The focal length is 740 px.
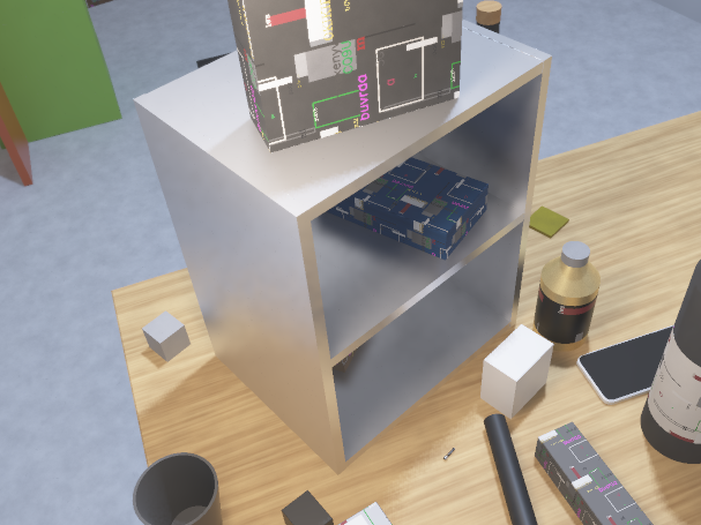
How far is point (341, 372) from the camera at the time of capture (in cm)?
88.9

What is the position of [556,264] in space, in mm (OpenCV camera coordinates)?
(234, 3, 845)

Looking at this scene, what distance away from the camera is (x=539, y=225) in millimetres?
1055

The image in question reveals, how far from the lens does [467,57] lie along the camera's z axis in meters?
0.685

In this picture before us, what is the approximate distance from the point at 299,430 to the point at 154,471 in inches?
6.57

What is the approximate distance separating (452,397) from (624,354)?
213 mm

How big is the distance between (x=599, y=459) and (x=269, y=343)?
0.355 m

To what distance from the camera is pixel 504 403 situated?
2.725 feet

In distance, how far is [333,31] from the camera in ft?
1.807

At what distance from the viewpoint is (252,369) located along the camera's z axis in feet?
2.764

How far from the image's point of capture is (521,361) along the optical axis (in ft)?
2.643

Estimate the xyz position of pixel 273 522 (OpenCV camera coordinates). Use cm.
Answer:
(-8.0, 27.0, 77.3)

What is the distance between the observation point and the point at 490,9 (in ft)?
2.943

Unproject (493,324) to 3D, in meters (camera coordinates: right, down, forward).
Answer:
(0.178, 0.078, 0.924)

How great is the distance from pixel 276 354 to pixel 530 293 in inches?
15.20

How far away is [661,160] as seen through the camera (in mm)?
1146
